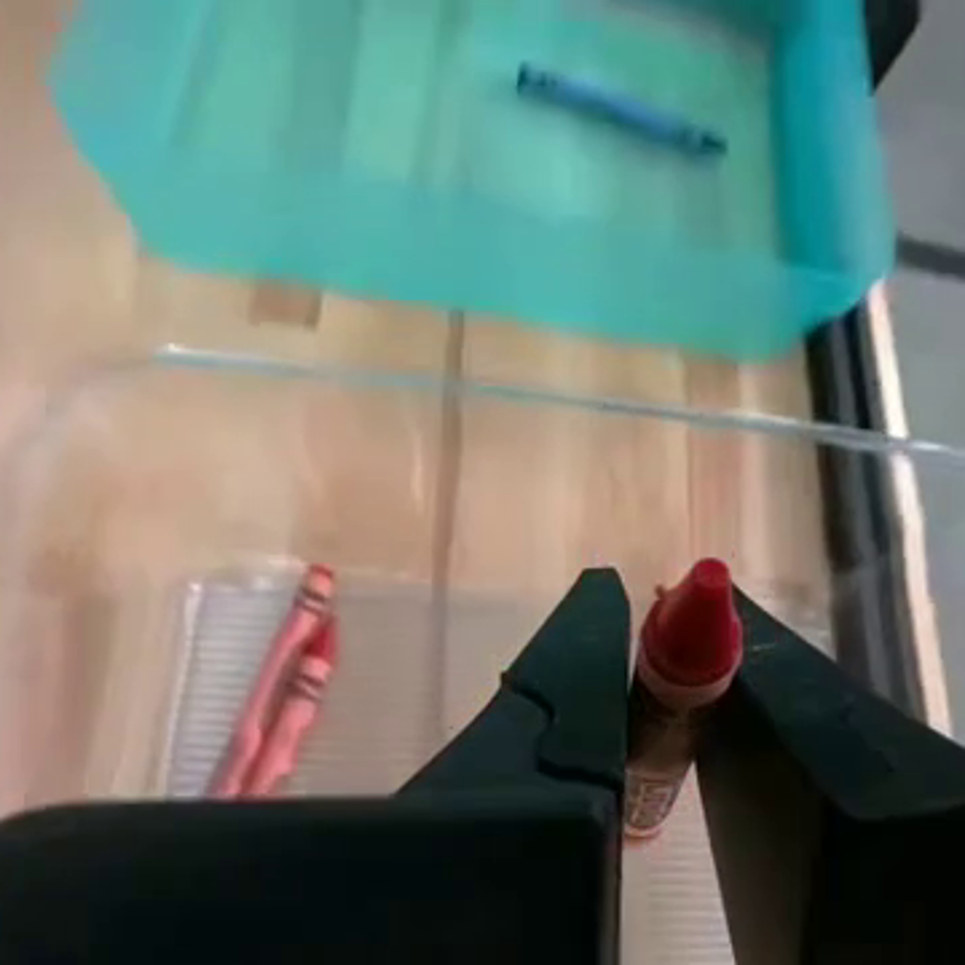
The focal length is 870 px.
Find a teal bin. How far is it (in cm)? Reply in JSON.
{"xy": [320, 146], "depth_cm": 32.3}
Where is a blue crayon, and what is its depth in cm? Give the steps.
Pixel: (545, 84)
Endpoints: (517, 75), (725, 149)
Size in pixels = √((725 - 517)² + (149 - 75)²) = 221 px
Real size ≈ 9.2 cm
Distance = focal length × real size / size in pixels = 870 × 9.2 / 221 = 36.2 cm
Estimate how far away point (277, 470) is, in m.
0.273
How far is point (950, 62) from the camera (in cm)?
189.0
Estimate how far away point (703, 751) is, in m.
0.091
